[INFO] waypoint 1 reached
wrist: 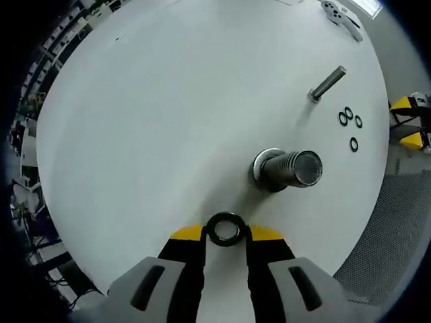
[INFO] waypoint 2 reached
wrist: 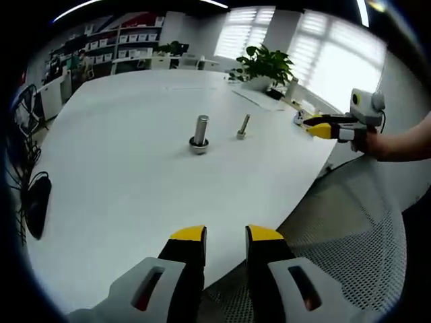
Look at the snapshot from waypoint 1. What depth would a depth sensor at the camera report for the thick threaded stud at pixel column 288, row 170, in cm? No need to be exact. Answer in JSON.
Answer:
{"estimate_cm": 7}
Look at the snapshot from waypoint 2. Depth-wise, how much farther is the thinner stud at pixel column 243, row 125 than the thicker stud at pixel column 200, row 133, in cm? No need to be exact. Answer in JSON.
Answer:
{"estimate_cm": 8}
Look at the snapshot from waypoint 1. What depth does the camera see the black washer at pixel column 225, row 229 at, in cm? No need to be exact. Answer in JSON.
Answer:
{"estimate_cm": 12}
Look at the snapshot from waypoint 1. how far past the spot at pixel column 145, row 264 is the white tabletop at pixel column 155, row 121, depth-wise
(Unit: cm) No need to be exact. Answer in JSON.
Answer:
{"estimate_cm": 8}
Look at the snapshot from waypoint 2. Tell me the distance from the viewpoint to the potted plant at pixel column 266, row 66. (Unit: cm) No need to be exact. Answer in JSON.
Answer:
{"estimate_cm": 79}
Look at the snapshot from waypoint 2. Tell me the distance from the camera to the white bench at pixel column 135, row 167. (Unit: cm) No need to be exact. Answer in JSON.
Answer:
{"estimate_cm": 19}
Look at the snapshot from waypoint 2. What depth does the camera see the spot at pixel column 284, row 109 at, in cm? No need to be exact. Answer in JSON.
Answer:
{"estimate_cm": 73}
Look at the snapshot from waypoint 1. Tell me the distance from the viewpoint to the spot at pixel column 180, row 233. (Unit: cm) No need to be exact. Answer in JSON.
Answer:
{"estimate_cm": 9}
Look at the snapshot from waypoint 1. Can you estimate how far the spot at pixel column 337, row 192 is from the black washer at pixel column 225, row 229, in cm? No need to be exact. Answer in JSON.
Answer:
{"estimate_cm": 13}
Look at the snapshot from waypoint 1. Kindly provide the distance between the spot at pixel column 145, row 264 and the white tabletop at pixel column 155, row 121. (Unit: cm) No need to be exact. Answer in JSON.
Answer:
{"estimate_cm": 13}
